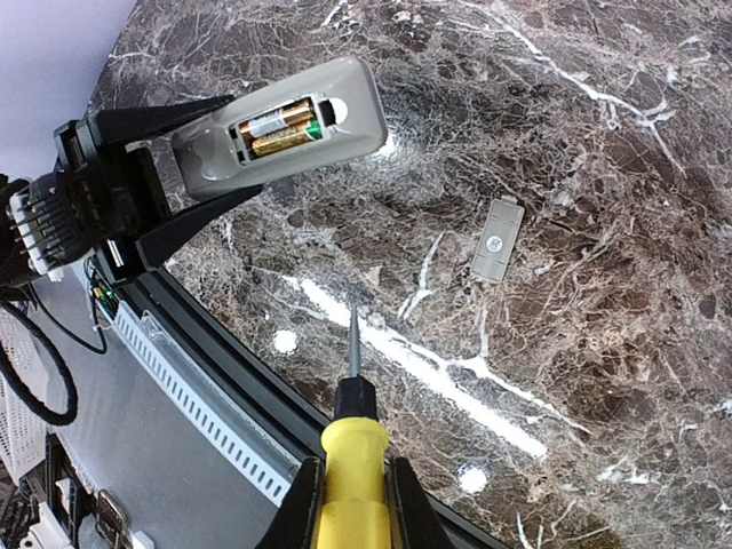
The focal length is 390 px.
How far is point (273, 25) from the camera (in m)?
0.34
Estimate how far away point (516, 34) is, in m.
0.25
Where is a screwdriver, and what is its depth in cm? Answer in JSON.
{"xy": [355, 515], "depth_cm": 6.8}
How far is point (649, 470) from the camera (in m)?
0.21
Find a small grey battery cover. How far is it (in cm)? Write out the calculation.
Position in the image: (499, 235)
Opposite edges: (485, 279), (511, 197)
Size in pixels = √((511 - 485)² + (279 - 197)²) = 86 px
Actual size ≈ 5.9 cm
Distance from the camera = focal length · actual size / size in pixels = 390 · 5.9 / 86 = 26.8 cm
